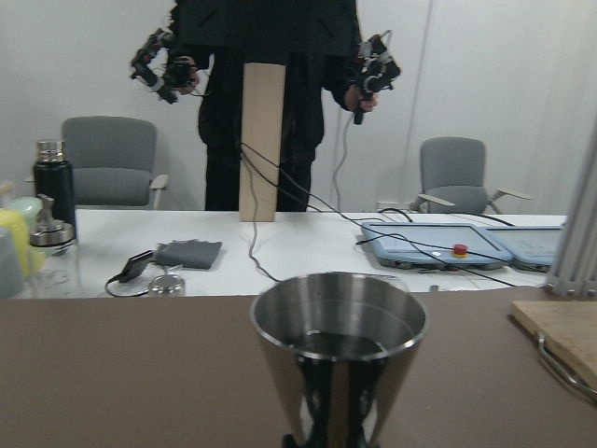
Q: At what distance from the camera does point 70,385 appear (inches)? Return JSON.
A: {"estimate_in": 15.0}
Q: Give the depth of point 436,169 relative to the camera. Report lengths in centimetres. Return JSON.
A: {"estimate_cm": 220.8}
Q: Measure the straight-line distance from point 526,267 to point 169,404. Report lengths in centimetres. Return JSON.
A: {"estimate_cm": 83.4}
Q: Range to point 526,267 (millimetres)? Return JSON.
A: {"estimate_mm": 939}
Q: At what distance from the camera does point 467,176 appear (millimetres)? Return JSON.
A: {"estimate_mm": 2305}
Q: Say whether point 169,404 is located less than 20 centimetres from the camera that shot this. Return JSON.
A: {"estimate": false}
